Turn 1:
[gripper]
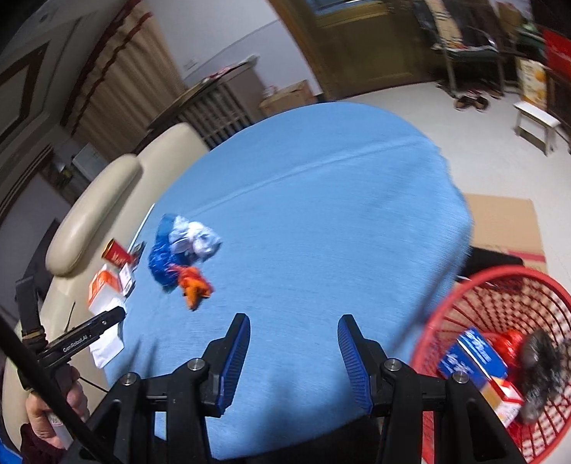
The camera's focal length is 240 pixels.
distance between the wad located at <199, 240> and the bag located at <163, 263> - 2.8 inches
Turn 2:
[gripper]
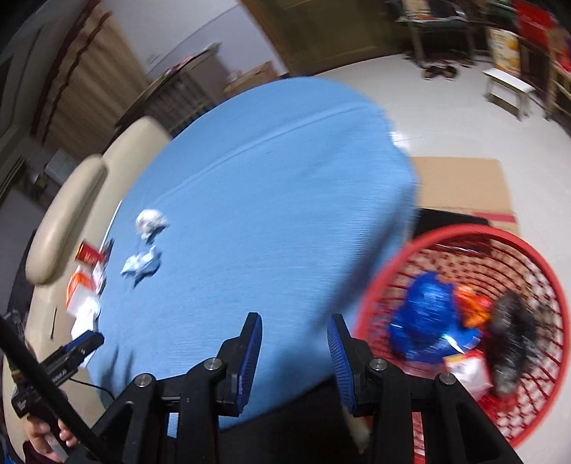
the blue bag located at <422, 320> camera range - 7.6 inches
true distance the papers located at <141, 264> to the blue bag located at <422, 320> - 15.0 inches
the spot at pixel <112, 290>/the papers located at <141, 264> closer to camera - the papers located at <141, 264>
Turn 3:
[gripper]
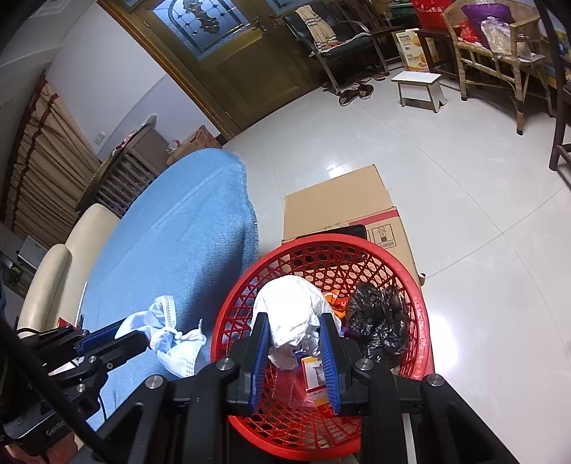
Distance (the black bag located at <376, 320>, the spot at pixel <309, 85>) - 107.6 inches
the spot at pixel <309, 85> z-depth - 90.7 inches
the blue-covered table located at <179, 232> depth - 14.6 inches
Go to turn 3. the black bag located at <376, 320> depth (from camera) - 8.5 inches
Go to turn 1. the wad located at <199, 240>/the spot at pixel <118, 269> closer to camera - the wad located at <199, 240>
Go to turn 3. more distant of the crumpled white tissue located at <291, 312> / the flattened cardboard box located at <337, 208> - the flattened cardboard box
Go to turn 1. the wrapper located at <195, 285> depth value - 11.6 inches
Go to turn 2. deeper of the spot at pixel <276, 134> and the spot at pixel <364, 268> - the spot at pixel <276, 134>
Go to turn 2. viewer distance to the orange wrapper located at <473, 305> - 7.9 inches
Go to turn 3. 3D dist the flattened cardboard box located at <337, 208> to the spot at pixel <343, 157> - 37.5 inches
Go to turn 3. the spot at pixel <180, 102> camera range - 83.7 inches
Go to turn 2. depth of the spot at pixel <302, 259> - 8.2 inches
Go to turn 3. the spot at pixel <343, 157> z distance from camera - 51.2 inches
